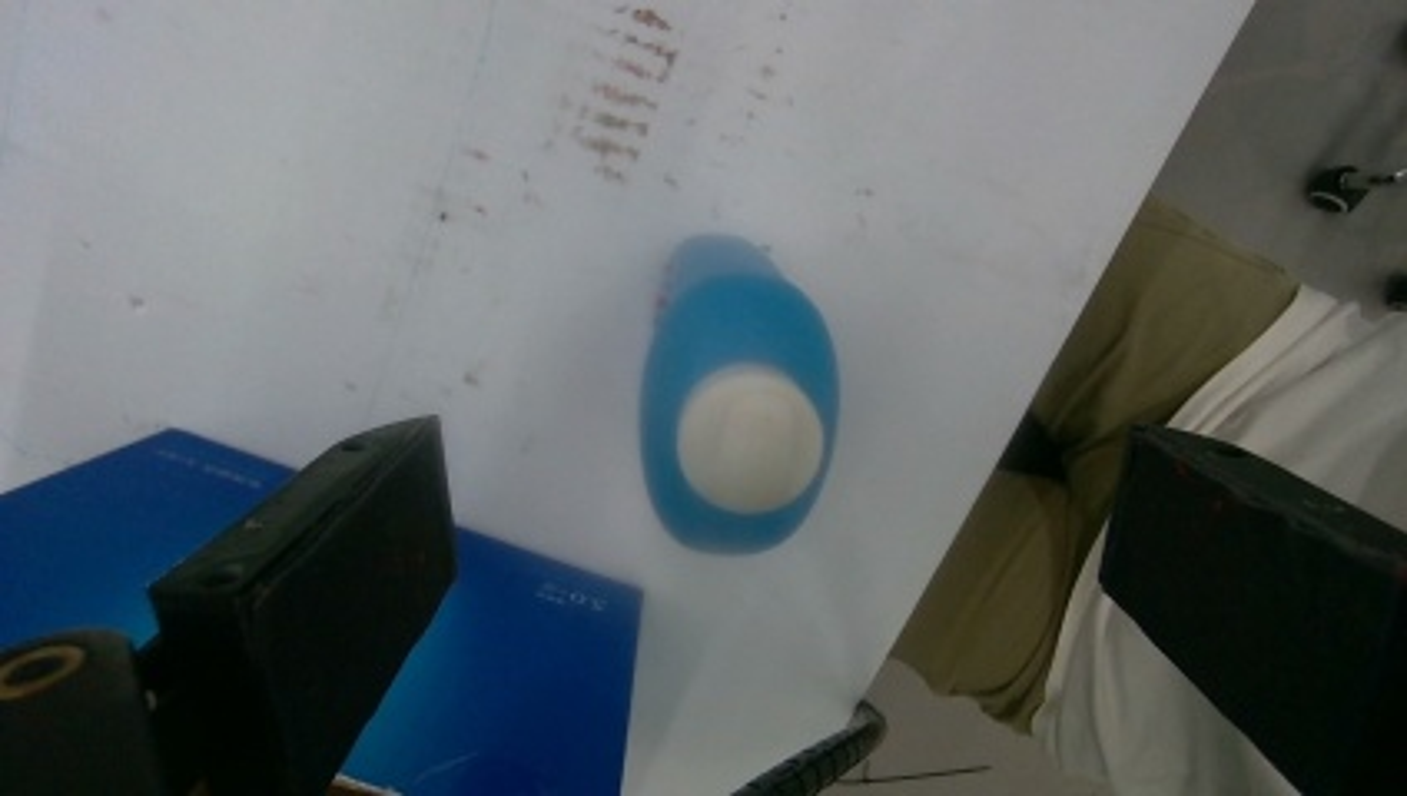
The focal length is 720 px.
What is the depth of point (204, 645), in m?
0.059
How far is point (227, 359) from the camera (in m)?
0.337
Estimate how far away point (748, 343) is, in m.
0.170
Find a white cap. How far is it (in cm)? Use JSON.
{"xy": [751, 439], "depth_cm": 15.2}
